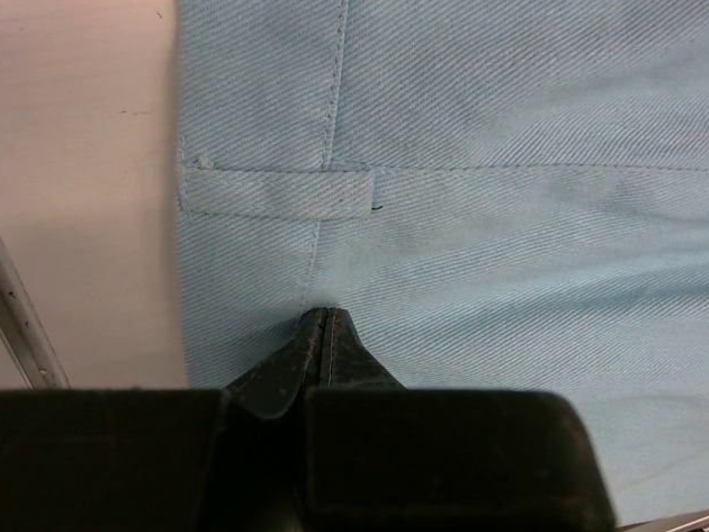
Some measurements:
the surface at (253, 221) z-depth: 12 centimeters
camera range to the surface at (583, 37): 12 centimeters
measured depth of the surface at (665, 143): 14 centimeters
